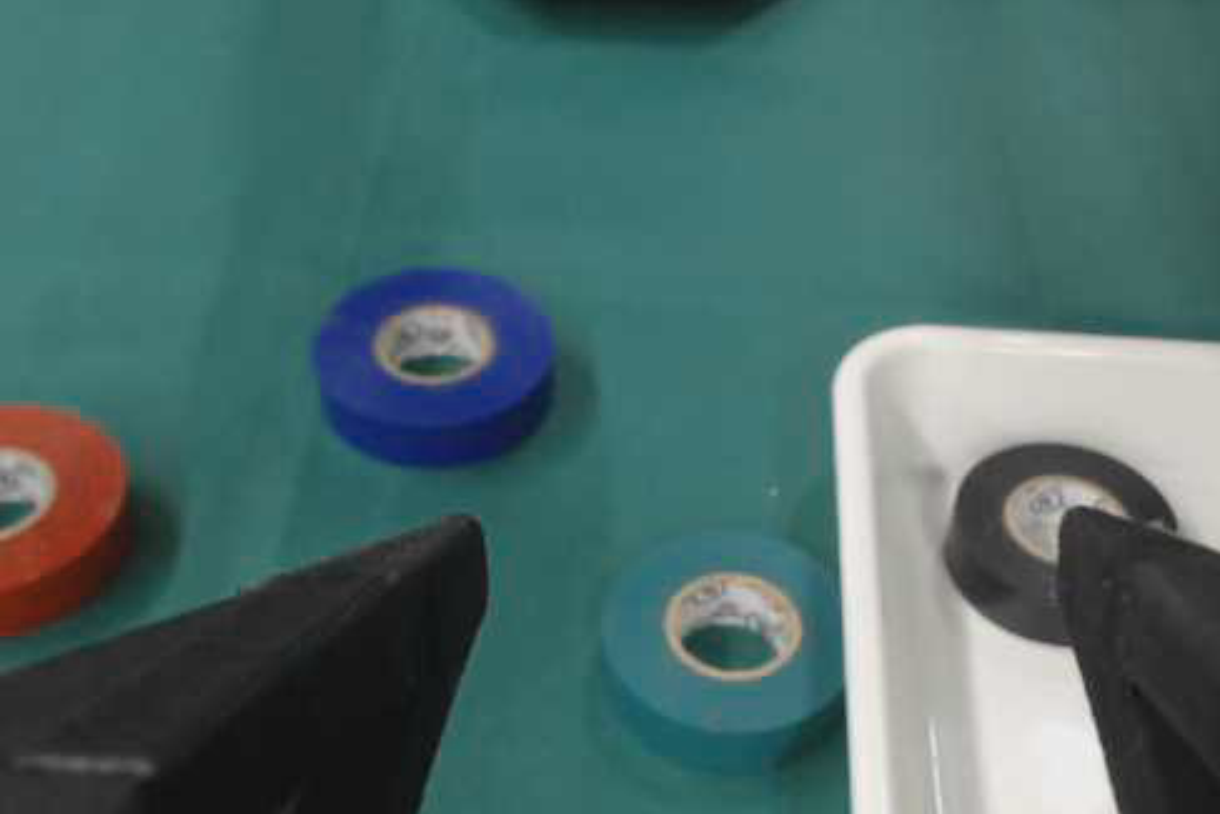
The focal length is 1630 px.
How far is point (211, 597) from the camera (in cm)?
44.1
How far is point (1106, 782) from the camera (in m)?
0.427
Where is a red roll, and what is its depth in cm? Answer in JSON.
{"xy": [63, 469], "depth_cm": 44.7}
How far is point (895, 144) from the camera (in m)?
0.630
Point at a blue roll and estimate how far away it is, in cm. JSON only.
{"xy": [437, 356], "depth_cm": 51.3}
